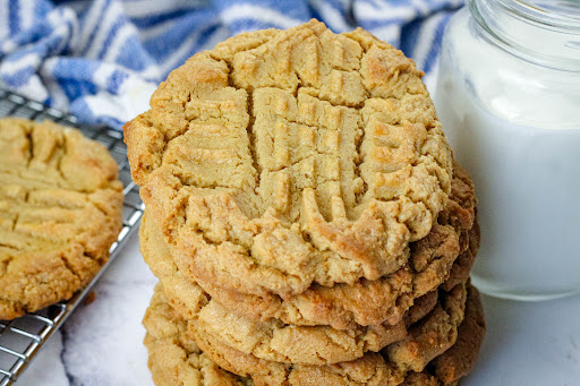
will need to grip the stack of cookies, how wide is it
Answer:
8.7 centimetres
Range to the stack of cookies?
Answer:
23.5 centimetres
